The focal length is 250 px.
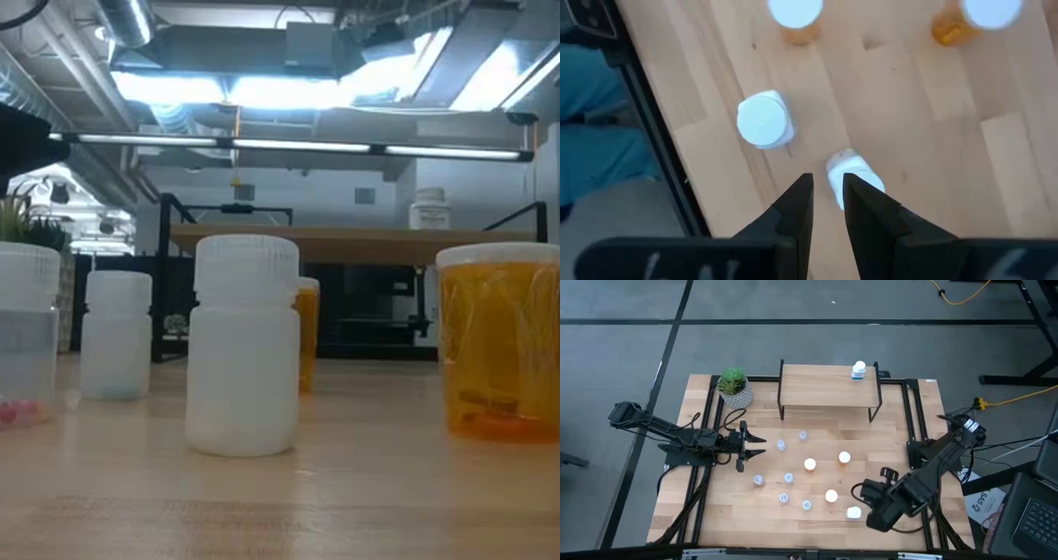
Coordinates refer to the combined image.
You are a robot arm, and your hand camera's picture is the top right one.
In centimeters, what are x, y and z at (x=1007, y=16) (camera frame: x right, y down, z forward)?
(15.7, -9.9, 19.8)

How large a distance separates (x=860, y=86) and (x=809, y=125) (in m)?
0.070

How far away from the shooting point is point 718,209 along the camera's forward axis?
0.293 meters

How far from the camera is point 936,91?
27.2 centimetres

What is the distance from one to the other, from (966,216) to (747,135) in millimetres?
260

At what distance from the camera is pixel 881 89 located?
0.273m

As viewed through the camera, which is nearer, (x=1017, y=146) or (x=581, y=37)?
(x=581, y=37)

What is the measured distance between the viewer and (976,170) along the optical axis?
0.280m

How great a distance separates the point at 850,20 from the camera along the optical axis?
0.266m

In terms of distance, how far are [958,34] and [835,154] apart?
0.167 meters

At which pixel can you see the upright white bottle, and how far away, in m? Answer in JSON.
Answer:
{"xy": [764, 120], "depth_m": 0.196}

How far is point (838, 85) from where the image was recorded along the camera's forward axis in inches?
10.79

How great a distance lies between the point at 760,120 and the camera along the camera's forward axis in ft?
0.645

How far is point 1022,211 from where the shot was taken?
0.284 metres

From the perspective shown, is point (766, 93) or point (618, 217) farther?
point (618, 217)

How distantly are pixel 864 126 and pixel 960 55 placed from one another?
125 millimetres

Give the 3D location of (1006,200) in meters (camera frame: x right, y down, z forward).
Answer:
(0.224, 0.066, 0.283)

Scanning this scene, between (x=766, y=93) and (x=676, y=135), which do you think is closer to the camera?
(x=766, y=93)
